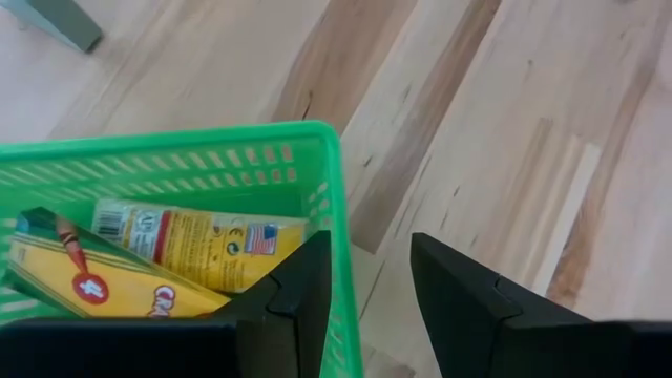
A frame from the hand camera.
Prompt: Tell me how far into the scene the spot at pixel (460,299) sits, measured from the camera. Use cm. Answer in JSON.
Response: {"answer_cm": 7.1}

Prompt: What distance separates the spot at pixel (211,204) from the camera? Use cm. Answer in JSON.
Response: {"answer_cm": 16.9}

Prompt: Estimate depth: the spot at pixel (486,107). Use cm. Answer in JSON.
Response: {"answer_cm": 19.2}

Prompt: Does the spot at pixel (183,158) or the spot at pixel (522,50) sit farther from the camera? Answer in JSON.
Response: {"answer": "spot at pixel (522,50)"}

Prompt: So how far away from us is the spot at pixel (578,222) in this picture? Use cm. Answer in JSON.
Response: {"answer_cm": 18.5}

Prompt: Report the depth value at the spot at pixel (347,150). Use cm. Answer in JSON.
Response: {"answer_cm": 18.4}

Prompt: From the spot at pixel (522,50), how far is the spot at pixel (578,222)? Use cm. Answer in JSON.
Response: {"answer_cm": 10.3}

